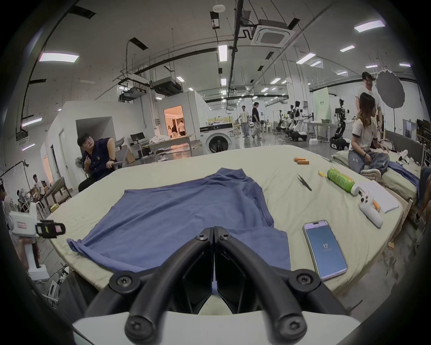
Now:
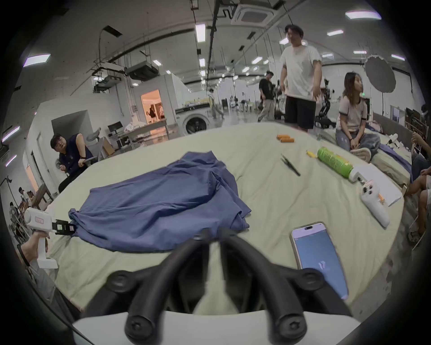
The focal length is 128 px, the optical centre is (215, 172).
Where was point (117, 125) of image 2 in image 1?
[139, 135]
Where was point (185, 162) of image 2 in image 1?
[221, 176]
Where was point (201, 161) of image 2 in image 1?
[234, 176]
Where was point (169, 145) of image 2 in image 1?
[198, 160]
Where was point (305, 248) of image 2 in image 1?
[314, 236]
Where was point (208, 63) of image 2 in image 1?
[229, 82]
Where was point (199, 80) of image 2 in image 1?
[220, 99]
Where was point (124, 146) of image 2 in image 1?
[144, 156]
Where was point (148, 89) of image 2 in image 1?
[171, 104]
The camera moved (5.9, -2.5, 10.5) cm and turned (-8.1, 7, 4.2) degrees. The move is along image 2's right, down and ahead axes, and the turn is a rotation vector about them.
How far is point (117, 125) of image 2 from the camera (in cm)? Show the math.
Match in image 1: (139, 135)
Lens distortion: too large to triangulate
Estimated depth ~ 464.5 cm
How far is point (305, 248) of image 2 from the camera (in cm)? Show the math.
Match in image 1: (314, 236)
Lens distortion: too large to triangulate
Estimated depth ~ 14.6 cm
